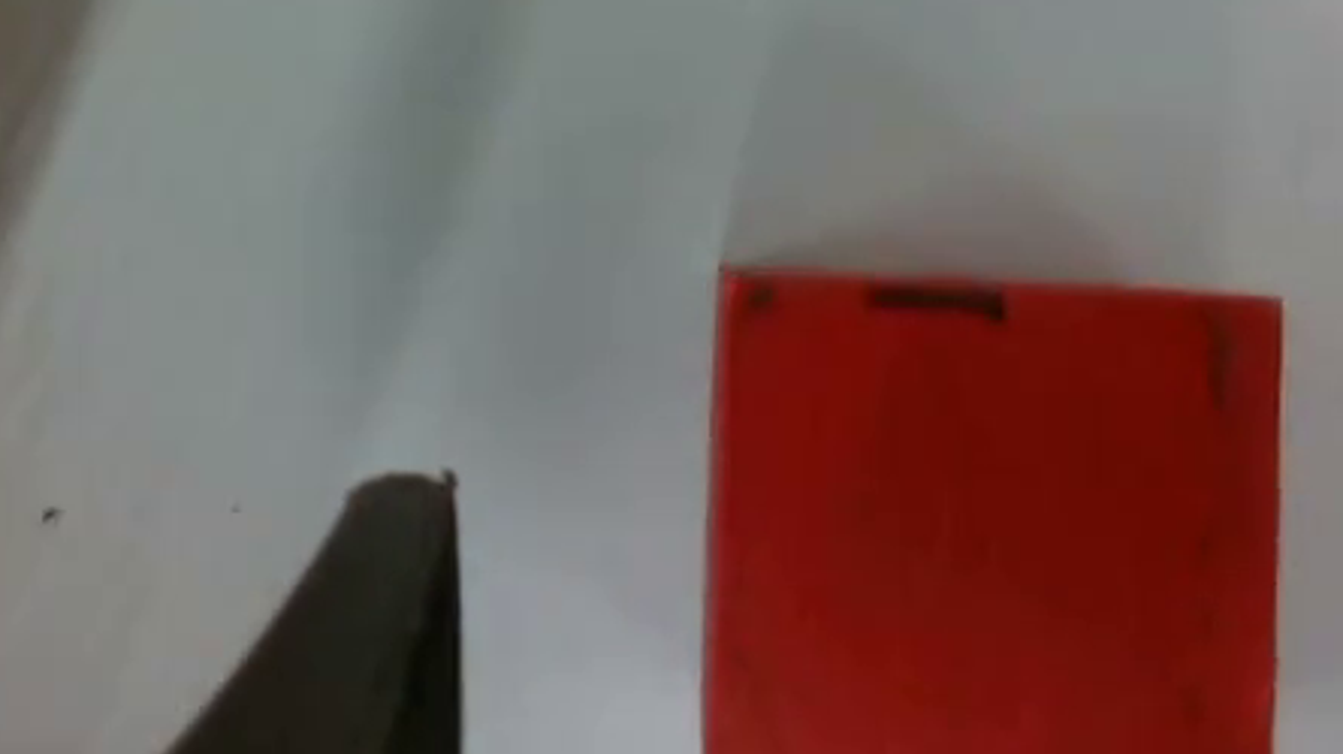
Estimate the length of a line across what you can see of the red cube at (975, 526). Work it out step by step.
True span ≈ 4.9 cm
Edge pixels: (709, 522), (1276, 532)
Span in pixels = √((1276 - 709)² + (532 - 522)²) = 567 px
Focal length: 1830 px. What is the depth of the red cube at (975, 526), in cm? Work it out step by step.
Distance from the camera = focal length × true span / span in pixels = 1830 × 4.9 / 567 = 15.8 cm
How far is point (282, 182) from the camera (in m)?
0.223
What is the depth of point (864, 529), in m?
0.166
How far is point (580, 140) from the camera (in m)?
0.220
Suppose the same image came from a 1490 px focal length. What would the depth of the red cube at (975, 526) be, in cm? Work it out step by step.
Distance from the camera = focal length × true span / span in pixels = 1490 × 4.9 / 567 = 12.9 cm
